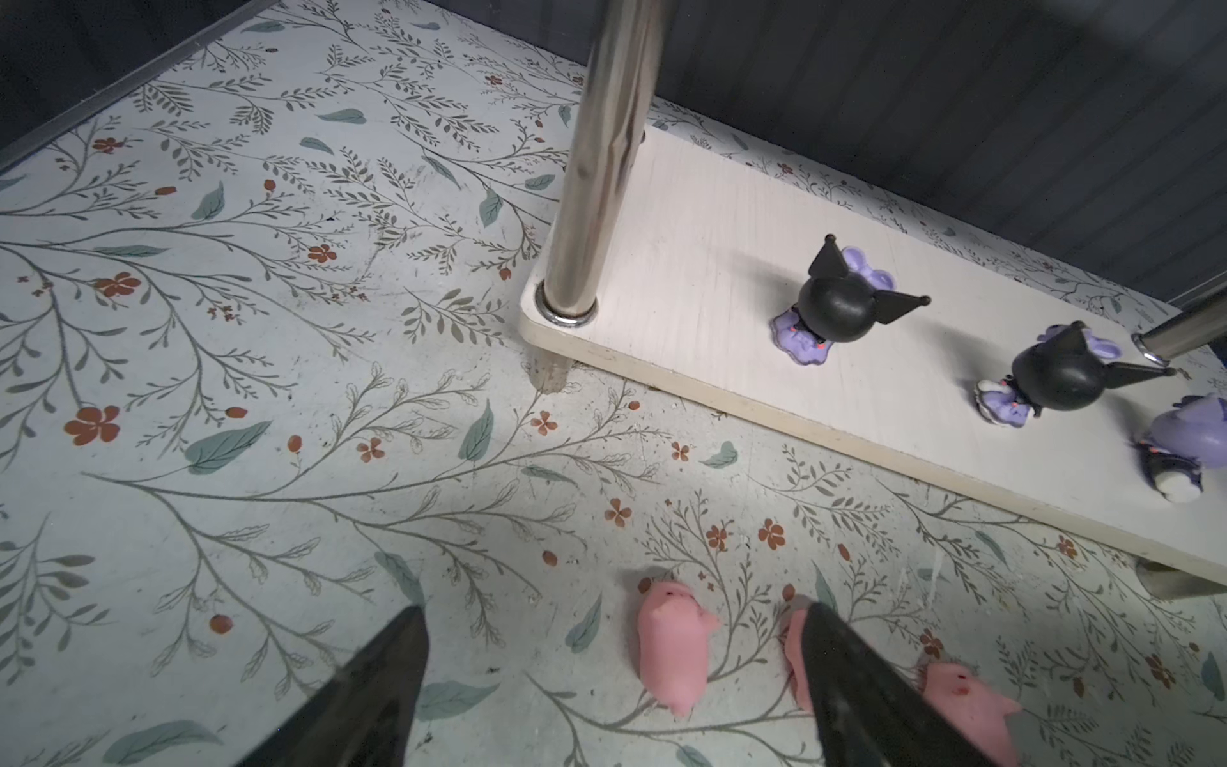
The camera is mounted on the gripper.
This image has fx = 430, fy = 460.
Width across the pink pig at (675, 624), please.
Around 3.0 centimetres.
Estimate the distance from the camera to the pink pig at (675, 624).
Around 18.7 centimetres.
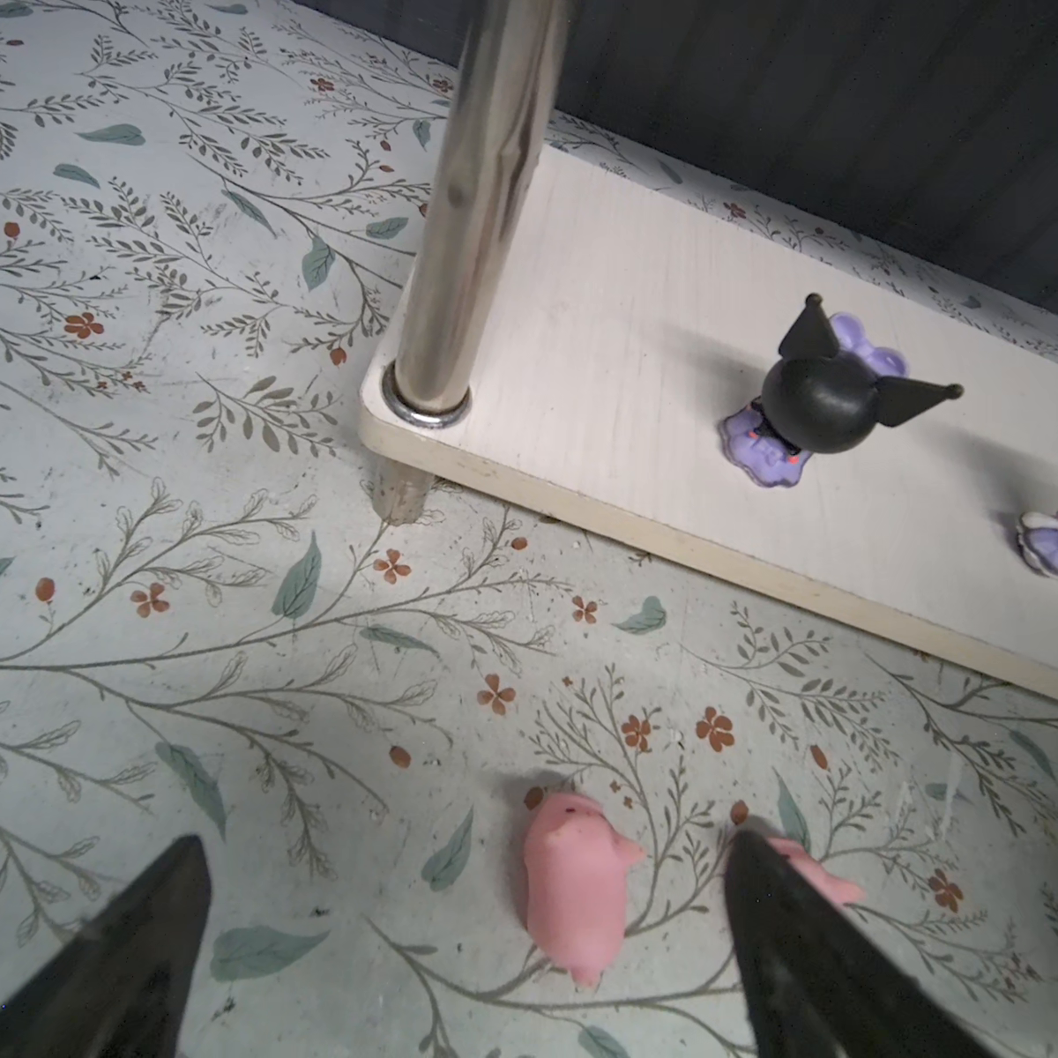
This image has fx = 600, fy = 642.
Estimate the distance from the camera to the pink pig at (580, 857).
Around 18.0 centimetres.
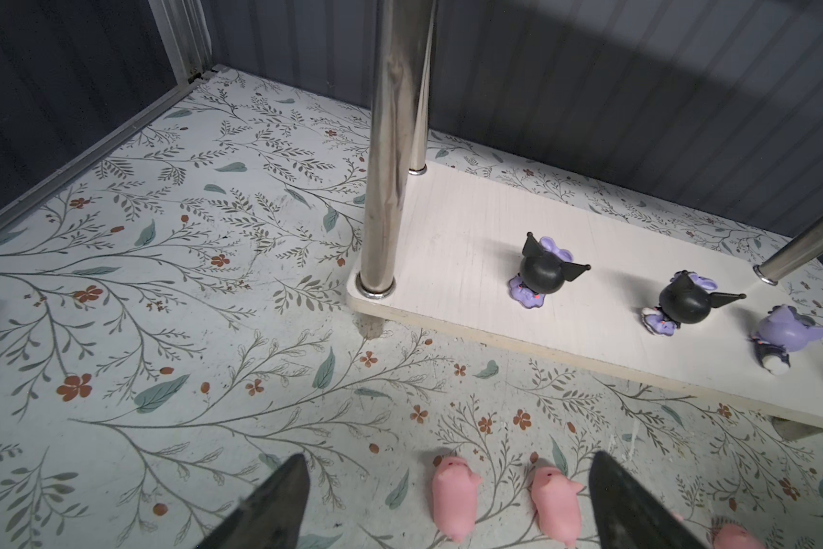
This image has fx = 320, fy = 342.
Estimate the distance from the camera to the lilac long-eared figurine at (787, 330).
Around 29.7 centimetres.
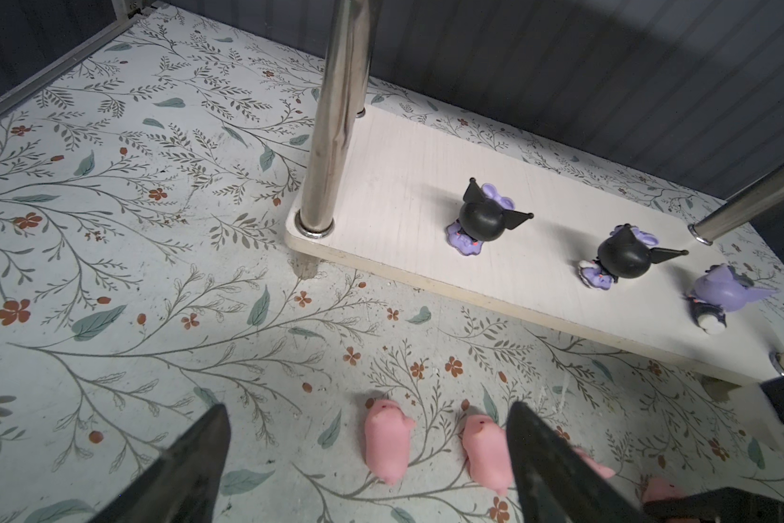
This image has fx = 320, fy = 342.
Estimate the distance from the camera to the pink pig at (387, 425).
Around 21.7 centimetres.
